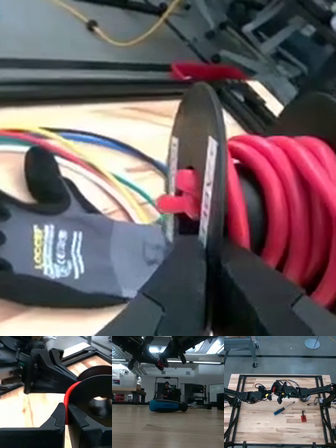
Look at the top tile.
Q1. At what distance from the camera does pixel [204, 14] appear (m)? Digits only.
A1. 3.456

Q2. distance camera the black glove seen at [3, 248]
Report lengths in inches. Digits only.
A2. 12.0

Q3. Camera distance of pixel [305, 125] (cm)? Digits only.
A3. 14.7

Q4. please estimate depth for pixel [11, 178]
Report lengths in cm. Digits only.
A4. 37.1

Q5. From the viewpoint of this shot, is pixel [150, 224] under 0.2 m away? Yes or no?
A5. no

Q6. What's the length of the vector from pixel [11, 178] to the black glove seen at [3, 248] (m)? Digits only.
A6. 0.082

